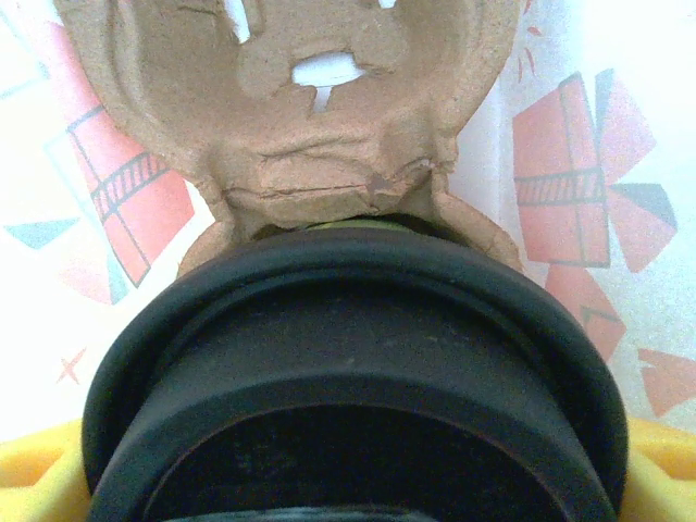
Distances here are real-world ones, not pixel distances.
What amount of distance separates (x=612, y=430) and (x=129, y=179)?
16.5 cm

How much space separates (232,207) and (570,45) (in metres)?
0.12

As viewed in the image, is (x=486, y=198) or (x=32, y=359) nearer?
(x=486, y=198)

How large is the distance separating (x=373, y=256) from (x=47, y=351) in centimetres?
19.7

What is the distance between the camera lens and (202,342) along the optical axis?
6.5cm

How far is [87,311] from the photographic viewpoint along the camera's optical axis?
0.18 metres

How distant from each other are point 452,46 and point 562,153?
0.06 metres

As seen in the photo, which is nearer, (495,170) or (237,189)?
(237,189)

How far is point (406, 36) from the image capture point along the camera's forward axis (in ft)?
0.44

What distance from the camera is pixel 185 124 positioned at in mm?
119

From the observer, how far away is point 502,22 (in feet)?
0.36

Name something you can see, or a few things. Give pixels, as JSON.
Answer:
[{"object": "brown cardboard carrier", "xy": [294, 120]}]

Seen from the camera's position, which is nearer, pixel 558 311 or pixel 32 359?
pixel 558 311

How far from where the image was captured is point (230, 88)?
138 millimetres

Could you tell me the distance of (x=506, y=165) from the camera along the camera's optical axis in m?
0.15

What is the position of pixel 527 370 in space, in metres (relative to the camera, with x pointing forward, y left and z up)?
(0.065, -0.028, -0.016)

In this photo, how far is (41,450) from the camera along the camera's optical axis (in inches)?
2.77

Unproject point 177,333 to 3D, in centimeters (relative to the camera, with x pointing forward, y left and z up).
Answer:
(6.9, 2.7, -1.1)
